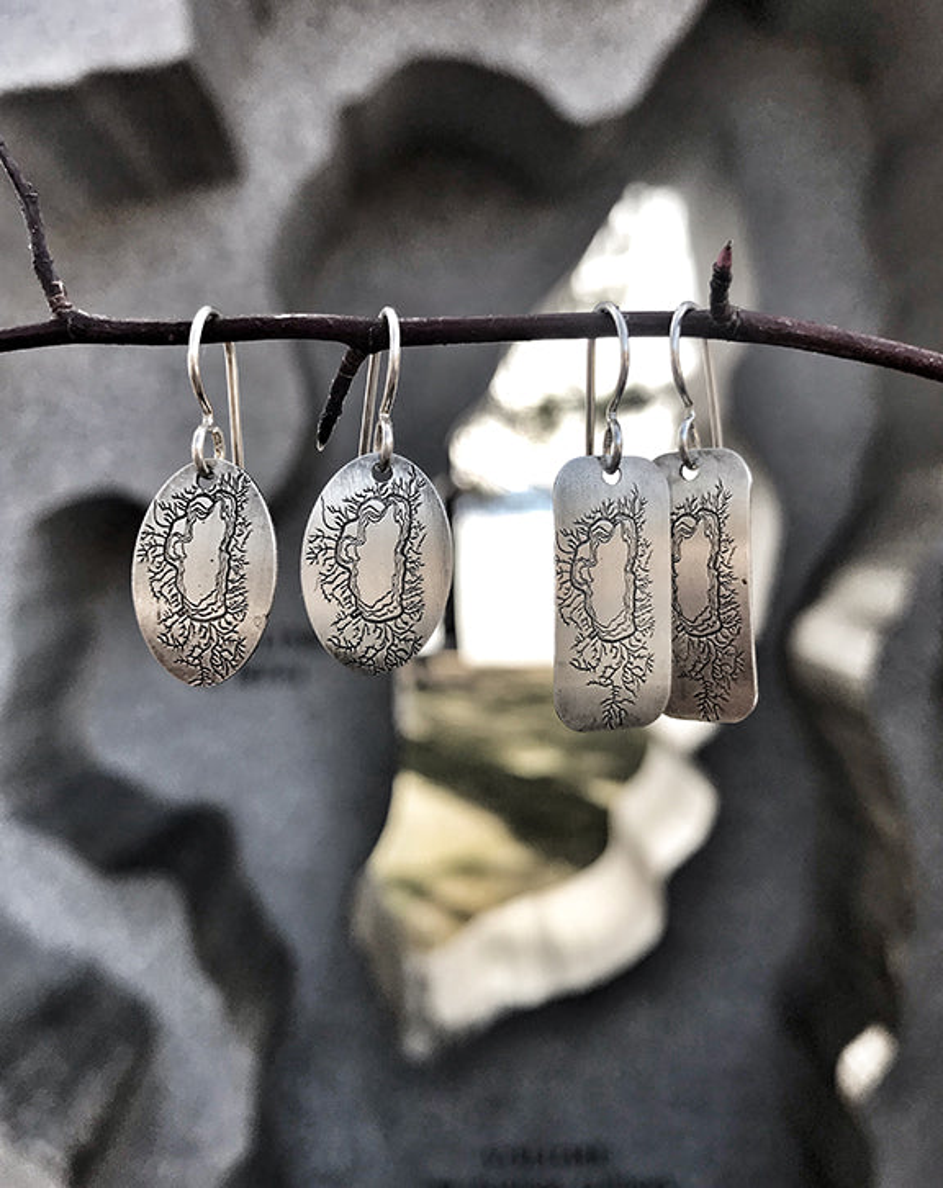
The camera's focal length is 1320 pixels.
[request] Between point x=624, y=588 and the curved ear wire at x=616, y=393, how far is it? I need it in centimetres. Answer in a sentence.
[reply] The segment joining the curved ear wire at x=616, y=393 and point x=624, y=588 has a length of 2.0 cm.
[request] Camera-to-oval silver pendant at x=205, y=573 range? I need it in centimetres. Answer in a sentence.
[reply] Measured from the camera, the oval silver pendant at x=205, y=573 is 13.7 cm away.
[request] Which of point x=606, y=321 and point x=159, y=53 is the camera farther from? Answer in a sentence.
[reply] In terms of distance to the camera, between point x=606, y=321 and point x=159, y=53 the larger belongs to point x=159, y=53.
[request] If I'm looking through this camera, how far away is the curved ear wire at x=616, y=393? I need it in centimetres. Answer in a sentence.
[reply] The depth at the curved ear wire at x=616, y=393 is 13.9 cm.
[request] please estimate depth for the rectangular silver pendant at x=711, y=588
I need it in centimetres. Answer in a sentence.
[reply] The camera is separated from the rectangular silver pendant at x=711, y=588 by 14.3 cm.
